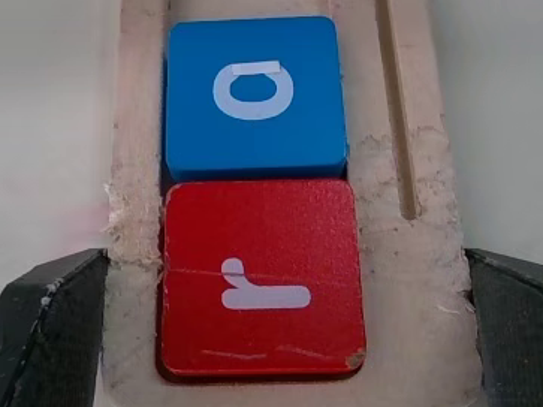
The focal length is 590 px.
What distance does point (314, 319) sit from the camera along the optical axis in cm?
9.2

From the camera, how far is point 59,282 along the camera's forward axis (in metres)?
0.081

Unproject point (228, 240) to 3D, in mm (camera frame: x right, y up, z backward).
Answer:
(-7, -6, -96)

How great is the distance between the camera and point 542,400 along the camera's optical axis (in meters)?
0.079

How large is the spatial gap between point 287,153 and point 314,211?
1.1 centimetres

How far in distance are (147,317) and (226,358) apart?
0.015m

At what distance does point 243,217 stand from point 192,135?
0.057 ft

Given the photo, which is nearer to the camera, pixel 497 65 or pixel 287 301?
pixel 287 301

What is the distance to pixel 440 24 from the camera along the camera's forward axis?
12.0cm

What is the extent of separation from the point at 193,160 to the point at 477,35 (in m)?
0.063

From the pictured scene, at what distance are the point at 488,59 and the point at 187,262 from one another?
2.79 inches

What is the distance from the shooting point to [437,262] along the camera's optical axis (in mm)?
100

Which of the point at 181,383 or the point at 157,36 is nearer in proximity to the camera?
the point at 181,383

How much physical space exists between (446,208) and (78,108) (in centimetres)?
7.2

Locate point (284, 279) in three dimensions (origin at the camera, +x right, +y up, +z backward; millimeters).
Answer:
(2, -12, -94)

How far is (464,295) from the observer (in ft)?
0.325

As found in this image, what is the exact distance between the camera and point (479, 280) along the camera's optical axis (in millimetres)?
97

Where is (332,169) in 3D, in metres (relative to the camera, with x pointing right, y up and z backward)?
(0.010, 0.006, -0.103)

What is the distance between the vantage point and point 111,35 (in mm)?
121

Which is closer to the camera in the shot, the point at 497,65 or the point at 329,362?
the point at 329,362

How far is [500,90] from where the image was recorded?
0.377 feet
